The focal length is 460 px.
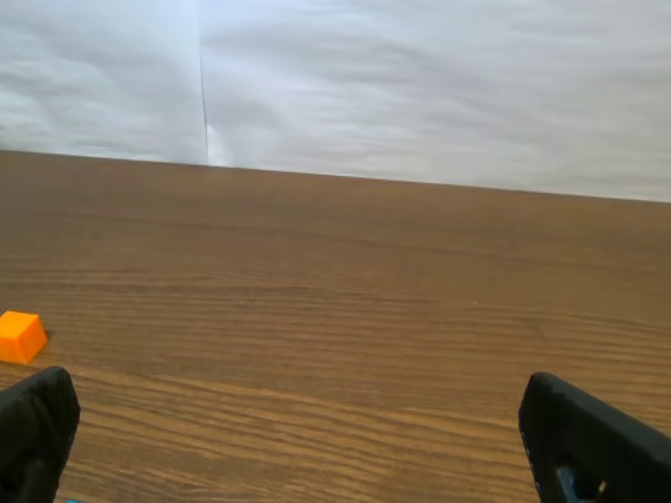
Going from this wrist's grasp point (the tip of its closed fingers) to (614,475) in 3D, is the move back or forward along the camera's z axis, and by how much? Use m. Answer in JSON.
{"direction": "back", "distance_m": 0.025}

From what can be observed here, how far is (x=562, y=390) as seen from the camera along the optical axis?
0.297 ft

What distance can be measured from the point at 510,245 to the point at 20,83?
674 millimetres

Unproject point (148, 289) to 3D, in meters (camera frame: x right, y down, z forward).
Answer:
(-0.168, 0.035, 0.399)

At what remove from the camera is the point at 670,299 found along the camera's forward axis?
438mm

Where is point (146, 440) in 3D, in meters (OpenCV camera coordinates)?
(-0.116, 0.116, 0.269)

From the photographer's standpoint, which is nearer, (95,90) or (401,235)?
(401,235)

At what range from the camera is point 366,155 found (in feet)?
2.039

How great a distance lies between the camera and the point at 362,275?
437 millimetres

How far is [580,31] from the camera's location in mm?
527

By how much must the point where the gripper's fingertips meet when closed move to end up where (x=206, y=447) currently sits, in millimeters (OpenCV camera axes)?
(-70, 87, 170)

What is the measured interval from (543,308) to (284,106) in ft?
1.273

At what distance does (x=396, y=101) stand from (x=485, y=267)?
0.807 feet

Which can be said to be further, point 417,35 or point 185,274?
point 417,35

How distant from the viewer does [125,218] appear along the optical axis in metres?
0.504

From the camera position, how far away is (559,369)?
1.154 feet

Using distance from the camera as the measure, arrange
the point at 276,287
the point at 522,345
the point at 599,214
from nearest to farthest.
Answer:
the point at 522,345, the point at 276,287, the point at 599,214

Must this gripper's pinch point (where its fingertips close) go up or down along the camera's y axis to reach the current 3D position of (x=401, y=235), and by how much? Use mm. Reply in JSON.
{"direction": "up", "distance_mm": 49}

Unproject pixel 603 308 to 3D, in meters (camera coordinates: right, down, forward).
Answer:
(0.234, 0.050, 0.420)

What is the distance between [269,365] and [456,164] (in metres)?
0.406

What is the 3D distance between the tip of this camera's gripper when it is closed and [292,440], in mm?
201

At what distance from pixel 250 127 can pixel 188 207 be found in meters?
0.151

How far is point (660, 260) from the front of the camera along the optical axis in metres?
0.497

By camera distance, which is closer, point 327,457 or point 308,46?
point 327,457

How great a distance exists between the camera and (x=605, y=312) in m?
0.414

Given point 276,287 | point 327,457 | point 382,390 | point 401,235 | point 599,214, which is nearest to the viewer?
point 327,457

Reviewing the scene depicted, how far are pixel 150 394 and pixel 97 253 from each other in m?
0.205
